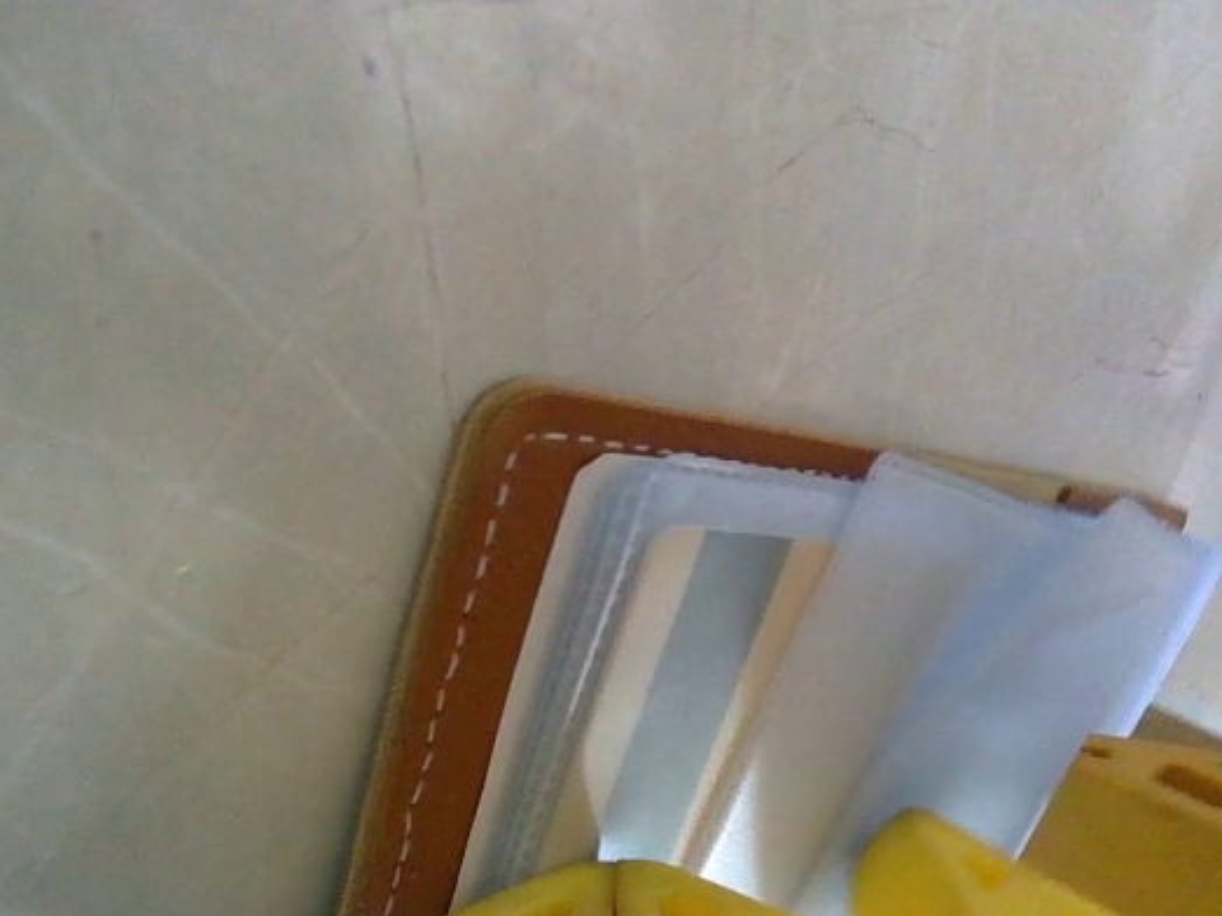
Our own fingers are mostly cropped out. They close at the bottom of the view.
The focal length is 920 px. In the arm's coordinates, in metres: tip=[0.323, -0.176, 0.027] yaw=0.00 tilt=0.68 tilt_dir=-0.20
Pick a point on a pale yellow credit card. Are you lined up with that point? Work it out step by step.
Pale yellow credit card: pixel (676, 676)
Where the gripper would land if it went straight down: (564, 861)
Gap right in the image ≈ 0.015 m
Gap up in the image ≈ 0.018 m
Image right, in the arm's axes = (cos(yaw), sin(yaw)) = (cos(0.00), sin(0.00)) = (1.000, 0.000)
Image up, in the arm's axes = (-sin(yaw), cos(yaw)) = (0.000, 1.000)
Move = gap right × image right + gap up × image up = 0.015 × (1.000, 0.000) + 0.018 × (0.000, 1.000) = (0.015, 0.018) m
New position = tip + move = (0.323, -0.176) + (0.015, 0.018) = (0.338, -0.158) m
Distance to move = √(0.015² + 0.018²) = 0.023 m
Lined up (within 0.02 m)? 0.023 ≥ 0.02, so no
